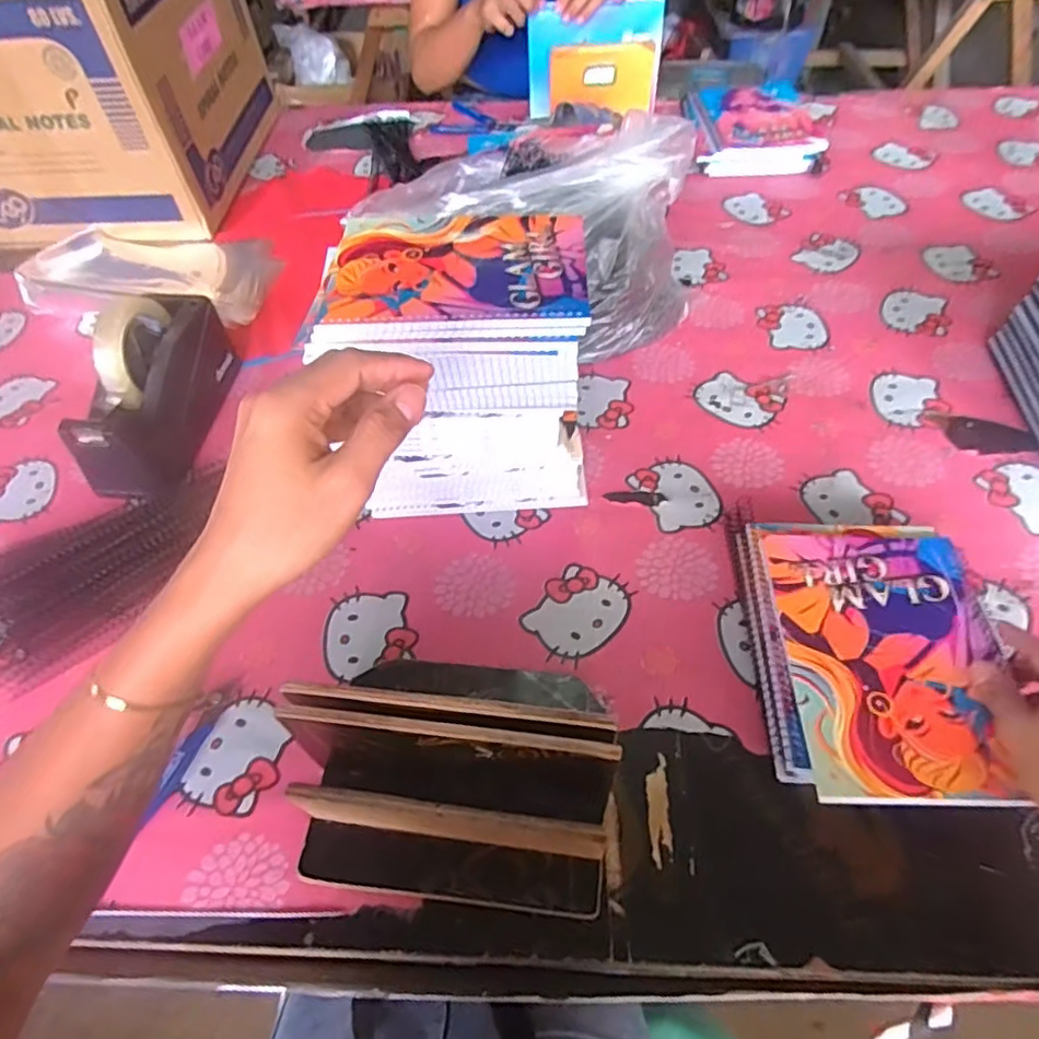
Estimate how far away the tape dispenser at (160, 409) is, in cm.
61.9
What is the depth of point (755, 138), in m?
0.994
